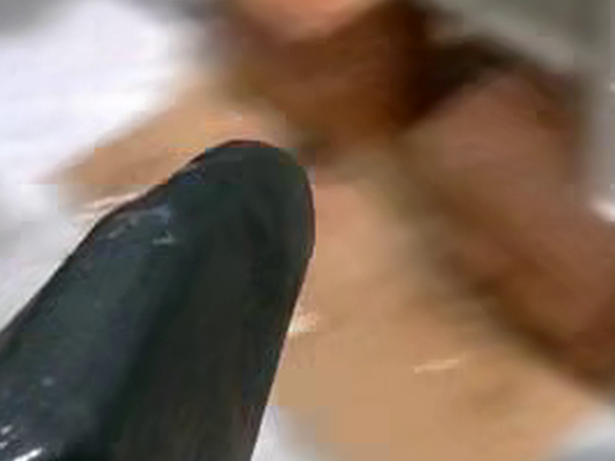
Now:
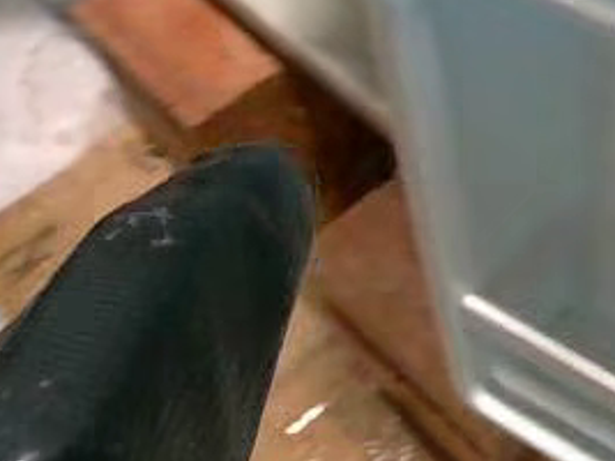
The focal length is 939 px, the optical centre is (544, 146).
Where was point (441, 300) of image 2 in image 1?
[599, 106]
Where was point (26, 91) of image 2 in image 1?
[108, 48]
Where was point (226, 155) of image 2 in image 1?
on the gripper
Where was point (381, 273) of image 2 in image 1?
[492, 149]
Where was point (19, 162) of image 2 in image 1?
[109, 107]
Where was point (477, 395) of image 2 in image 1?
out of view
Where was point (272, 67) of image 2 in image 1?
out of view
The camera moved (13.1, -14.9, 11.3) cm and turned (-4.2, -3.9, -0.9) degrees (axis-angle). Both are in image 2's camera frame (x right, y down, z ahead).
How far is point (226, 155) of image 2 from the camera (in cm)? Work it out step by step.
Same point in image 1: it moves with the camera, so can't triangulate
Estimated depth ≈ 9.3 cm
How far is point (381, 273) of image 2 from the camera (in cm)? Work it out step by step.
Same point in image 1: (492, 149)
Lens distortion: small
With the camera's turn undone = (492, 149) rotated by (4.2, 3.9, 0.9) degrees = (556, 80)
Parallax in y = 80 − 273 = -193 px
Pixels from centre = 80 − 146 = -66 px
Depth = (focal length × move down − pixels from centre × move ahead) / parallax = (939 × (-14.9) − (-66) × 11.3) / (-193) = (-13991.1 − (-745.8)) / (-193) = -13245.3 / (-193) = 68.6 cm
